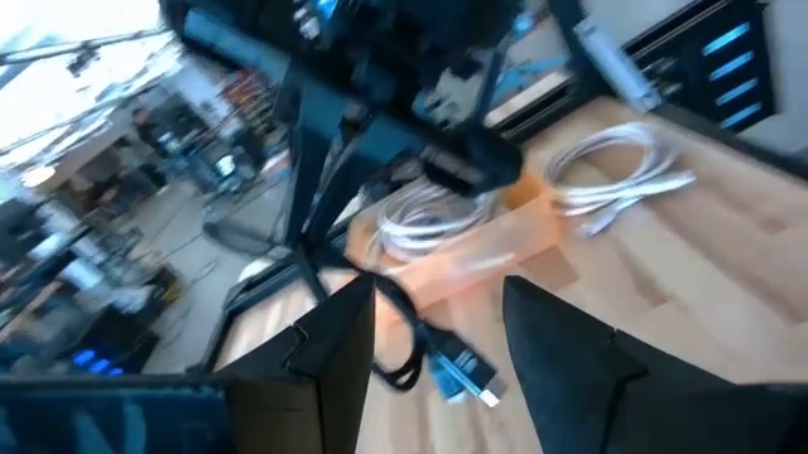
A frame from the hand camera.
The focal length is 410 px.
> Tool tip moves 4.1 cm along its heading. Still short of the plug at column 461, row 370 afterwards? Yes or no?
Yes
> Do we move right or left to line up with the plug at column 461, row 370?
Right
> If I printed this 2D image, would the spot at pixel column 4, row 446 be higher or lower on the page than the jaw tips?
Lower
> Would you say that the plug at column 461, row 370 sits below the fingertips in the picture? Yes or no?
Yes
